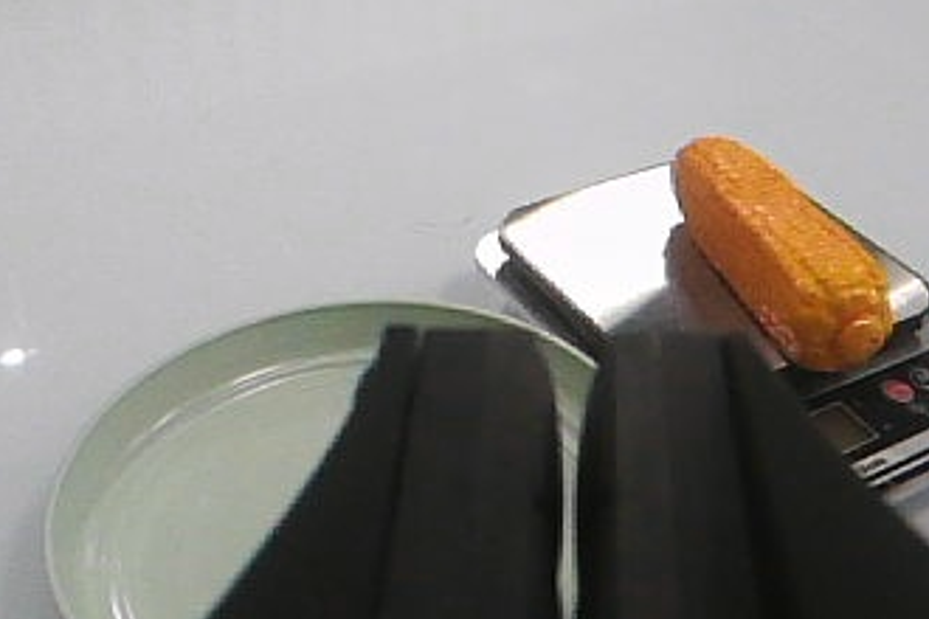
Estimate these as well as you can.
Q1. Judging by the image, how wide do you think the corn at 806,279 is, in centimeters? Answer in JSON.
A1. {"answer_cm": 4.4}

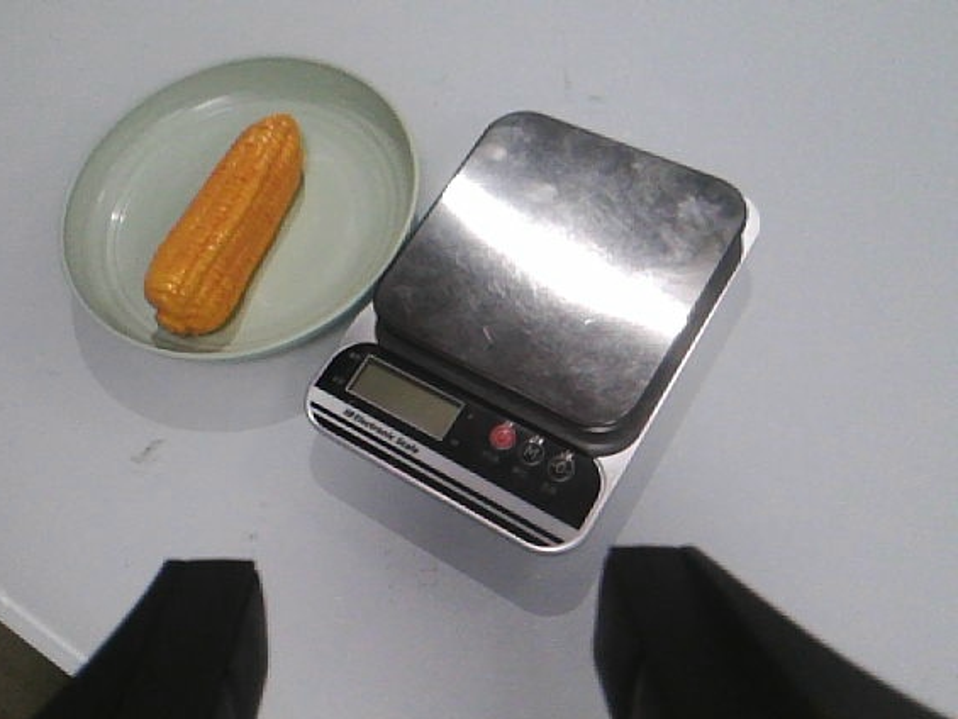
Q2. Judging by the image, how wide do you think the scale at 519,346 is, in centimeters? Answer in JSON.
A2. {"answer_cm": 14.1}

